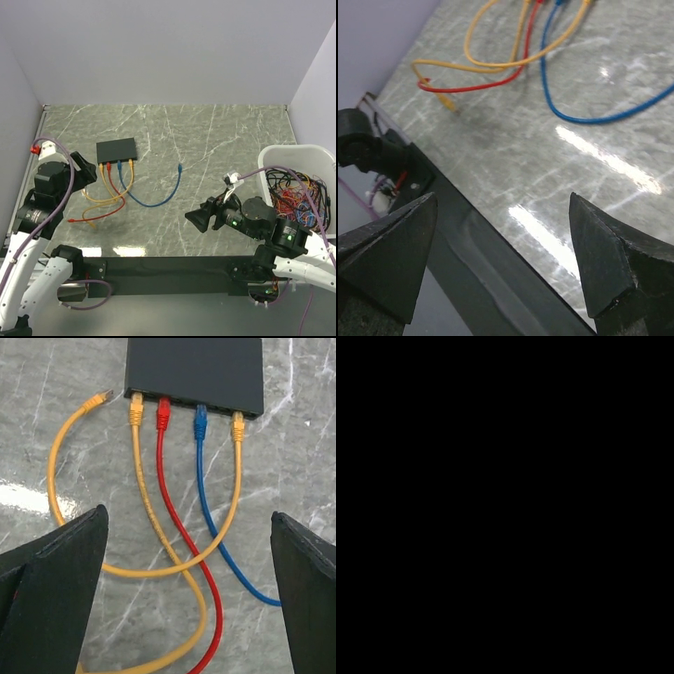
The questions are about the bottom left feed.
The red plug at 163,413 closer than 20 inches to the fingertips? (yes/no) yes
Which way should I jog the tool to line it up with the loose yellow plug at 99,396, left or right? Looks like left.
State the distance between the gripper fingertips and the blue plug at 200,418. About 26.0 centimeters straight-line.
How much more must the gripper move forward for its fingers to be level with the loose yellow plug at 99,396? 20.3 centimeters in the pointing direction.
